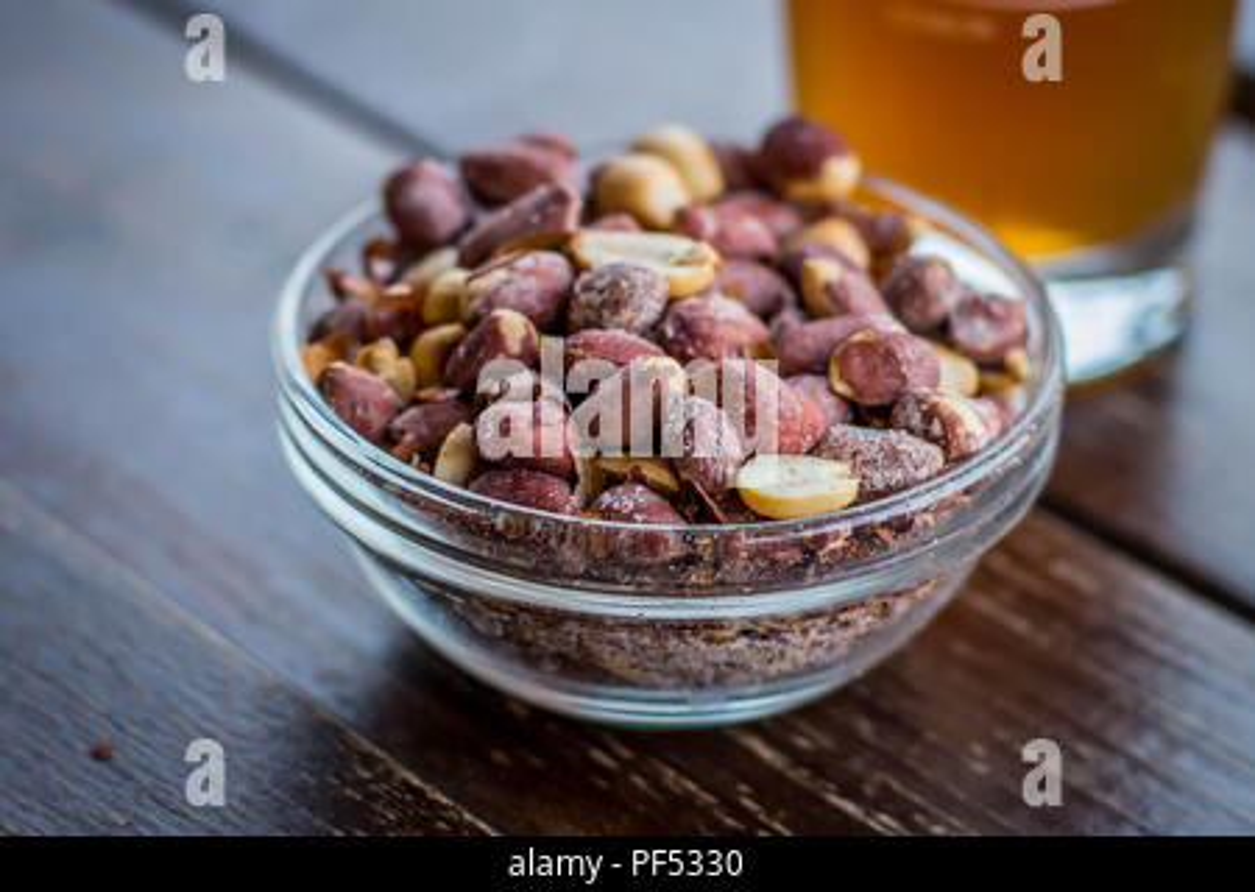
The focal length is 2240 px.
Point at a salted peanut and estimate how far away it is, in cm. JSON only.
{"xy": [651, 255], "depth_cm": 28.1}
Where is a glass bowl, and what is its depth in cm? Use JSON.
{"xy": [667, 578], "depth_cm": 25.1}
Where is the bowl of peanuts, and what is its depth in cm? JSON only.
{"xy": [667, 413], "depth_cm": 25.7}
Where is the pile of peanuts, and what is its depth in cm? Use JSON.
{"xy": [665, 330], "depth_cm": 27.2}
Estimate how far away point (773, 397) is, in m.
0.260
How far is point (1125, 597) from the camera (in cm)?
30.4
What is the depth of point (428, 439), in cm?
26.7
